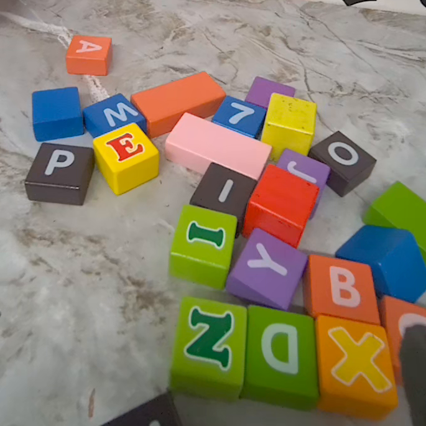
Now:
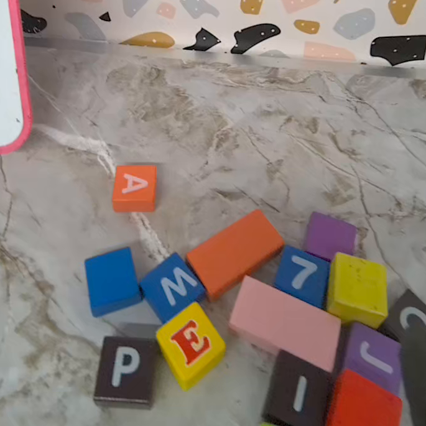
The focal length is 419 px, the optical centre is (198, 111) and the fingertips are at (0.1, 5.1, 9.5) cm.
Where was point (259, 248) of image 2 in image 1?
[201, 96]
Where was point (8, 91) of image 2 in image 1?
out of view
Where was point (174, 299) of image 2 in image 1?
[114, 122]
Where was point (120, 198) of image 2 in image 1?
[73, 56]
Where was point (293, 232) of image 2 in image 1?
[237, 95]
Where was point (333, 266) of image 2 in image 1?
[267, 103]
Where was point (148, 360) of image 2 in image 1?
[83, 168]
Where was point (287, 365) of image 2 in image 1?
[216, 172]
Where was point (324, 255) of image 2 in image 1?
[262, 104]
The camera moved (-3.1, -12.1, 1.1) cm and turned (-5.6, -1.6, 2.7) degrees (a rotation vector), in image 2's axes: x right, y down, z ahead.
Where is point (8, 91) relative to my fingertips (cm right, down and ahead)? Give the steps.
In image 1: out of view, so can't triangulate
Depth by eye ≈ 29.8 cm
Right of the camera = (x − centre x) × depth / focal length = (8 − 198) × 29.8 / 419 = -13.5 cm
Down from the camera = (y − centre y) × depth / focal length = (91 − 111) × 29.8 / 419 = -1.4 cm
Offset = (right, down, depth) − fingertips = (-13.5, -1.4, 29.8) − (0.1, 5.1, 9.5) = (-13.6, -6.5, 20.3) cm
Is that point where the fingertips would close? no
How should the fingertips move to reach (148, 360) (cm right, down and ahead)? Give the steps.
In image 1: (83, 168)
Lens distortion: small
With the camera's turn undone = (83, 168) rotated by (5.6, 1.6, -2.7) degrees = (98, 131)
Parallax in y = 131 − 360 = -229 px
Pixels from centre = 131 − 111 = 20 px
Depth = (focal length × move down − pixels from centre × move ahead) / parallax = (419 × (-12.1) − 20 × 1.1) / (-229) = (-5069.9 − 22) / (-229) = -5091.9 / (-229) = 22.2 cm
Right of the camera ≈ -2.6 cm
Down from the camera ≈ 12.3 cm
Offset = (right, down, depth) − fingertips = (-2.6, 12.3, 22.2) − (0.1, 5.1, 9.5) = (-2.7, 7.2, 12.7) cm
Is that point where the fingertips would close? no
